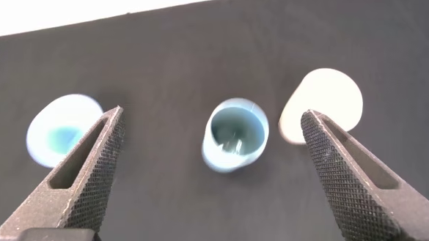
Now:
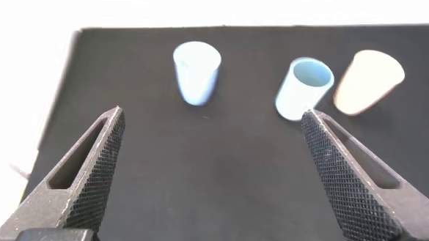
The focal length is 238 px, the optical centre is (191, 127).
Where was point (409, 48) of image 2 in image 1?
[373, 15]
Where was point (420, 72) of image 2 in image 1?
[384, 53]
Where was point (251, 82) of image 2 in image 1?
[172, 111]
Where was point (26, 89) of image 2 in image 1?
out of view
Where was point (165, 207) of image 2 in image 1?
out of view
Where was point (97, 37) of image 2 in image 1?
out of view
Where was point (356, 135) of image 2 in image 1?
[305, 174]
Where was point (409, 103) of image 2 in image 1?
[369, 108]
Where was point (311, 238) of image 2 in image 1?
out of view
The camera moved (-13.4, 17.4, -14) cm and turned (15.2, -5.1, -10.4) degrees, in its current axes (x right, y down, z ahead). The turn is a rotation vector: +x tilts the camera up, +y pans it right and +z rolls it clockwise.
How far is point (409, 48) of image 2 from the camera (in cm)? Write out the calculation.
Same point in image 1: (373, 15)
Lens distortion: small
With the camera's turn undone = (373, 15) rotated by (-15.2, 5.1, 10.4) degrees = (407, 115)
Parallax in y = 115 − 48 = 67 px
Pixels from centre = 115 − 127 = -12 px
Depth = (focal length × move down − pixels from centre × move ahead) / parallax = (238 × 17.4 − (-12) × (-14)) / 67 = (4141.2 − 168) / 67 = 3973.2 / 67 = 59.3 cm
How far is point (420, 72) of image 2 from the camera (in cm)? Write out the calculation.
Same point in image 1: (384, 53)
Lens distortion: small
With the camera's turn undone = (384, 53) rotated by (-15.2, 5.1, 10.4) degrees = (421, 154)
Parallax in y = 154 − 72 = 82 px
Pixels from centre = 154 − 127 = 27 px
Depth = (focal length × move down − pixels from centre × move ahead) / parallax = (238 × 17.4 − 27 × (-14)) / 82 = (4141.2 − (-378)) / 82 = 4519.2 / 82 = 55.1 cm
